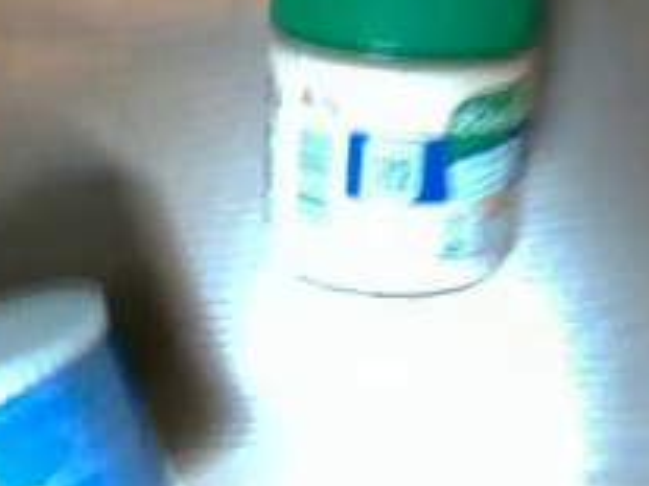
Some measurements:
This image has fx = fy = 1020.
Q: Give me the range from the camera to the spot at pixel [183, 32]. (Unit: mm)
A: 302 millimeters
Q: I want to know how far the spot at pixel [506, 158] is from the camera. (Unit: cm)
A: 26.2 centimeters
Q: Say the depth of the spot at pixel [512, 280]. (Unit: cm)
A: 30.8 centimeters
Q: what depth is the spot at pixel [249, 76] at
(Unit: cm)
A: 30.2 centimeters
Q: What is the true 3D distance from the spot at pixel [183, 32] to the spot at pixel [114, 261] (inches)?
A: 3.2 inches
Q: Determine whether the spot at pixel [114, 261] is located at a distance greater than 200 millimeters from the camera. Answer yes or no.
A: Yes
